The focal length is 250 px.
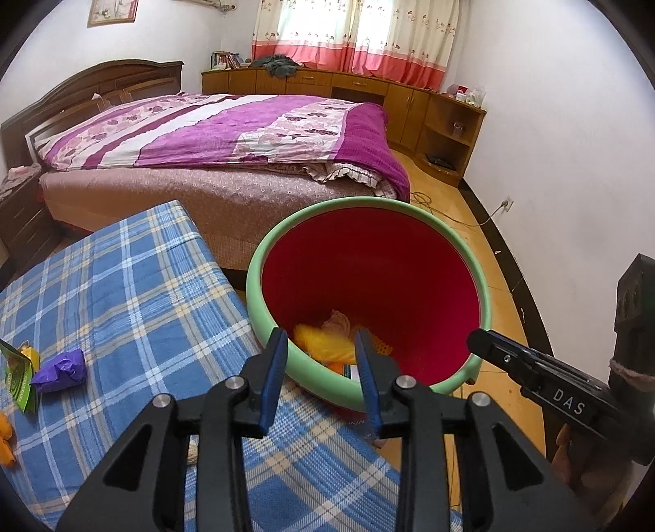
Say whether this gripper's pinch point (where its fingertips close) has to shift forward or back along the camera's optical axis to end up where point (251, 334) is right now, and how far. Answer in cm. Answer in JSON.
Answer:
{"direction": "forward", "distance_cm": 6.5}

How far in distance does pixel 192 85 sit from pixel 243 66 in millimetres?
684

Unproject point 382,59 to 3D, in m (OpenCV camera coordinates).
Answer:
(0.687, -2.529, 2.156)

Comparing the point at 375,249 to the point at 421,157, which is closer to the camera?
the point at 375,249

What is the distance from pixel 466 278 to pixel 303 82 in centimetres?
293.1

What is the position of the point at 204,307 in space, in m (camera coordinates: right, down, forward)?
(-0.108, 0.033, 0.207)

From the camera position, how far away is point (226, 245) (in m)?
0.684

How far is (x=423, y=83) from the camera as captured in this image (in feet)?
7.284

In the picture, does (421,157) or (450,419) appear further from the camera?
(421,157)

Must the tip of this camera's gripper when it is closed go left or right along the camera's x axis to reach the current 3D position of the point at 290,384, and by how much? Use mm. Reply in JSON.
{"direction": "left", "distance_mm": 25}

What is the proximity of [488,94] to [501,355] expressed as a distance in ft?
7.790

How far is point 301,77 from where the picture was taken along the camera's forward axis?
2205 mm

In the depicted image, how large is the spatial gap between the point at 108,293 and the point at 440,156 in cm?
270.3

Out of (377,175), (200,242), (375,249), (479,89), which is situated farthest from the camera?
(479,89)

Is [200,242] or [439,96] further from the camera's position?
[439,96]

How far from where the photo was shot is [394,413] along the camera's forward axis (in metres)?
0.067

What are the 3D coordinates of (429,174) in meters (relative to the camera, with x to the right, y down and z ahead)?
(1.000, -0.920, 2.128)

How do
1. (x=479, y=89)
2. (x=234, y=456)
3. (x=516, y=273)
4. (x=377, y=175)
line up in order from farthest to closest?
1. (x=479, y=89)
2. (x=516, y=273)
3. (x=377, y=175)
4. (x=234, y=456)

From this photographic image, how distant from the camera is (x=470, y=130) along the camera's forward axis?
171.7 cm

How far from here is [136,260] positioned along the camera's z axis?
234 millimetres

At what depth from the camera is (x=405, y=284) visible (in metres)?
0.356

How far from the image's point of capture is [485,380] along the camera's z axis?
749 mm

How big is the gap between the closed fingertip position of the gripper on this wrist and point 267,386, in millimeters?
58

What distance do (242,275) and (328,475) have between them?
0.675m

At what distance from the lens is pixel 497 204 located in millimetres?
1375

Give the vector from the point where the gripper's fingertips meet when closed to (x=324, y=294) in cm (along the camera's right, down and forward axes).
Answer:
(0.0, 0.3, 26.6)

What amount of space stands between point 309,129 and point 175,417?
964 millimetres
